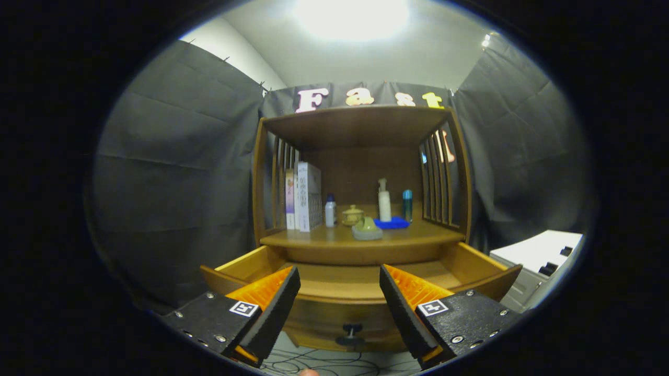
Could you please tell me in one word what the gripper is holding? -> Nothing
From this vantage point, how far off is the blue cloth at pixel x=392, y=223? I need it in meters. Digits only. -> 0.533
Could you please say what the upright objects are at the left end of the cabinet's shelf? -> They are books standing upright.
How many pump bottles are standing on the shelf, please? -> One pump bottle
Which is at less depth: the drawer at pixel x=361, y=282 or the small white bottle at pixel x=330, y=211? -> drawer
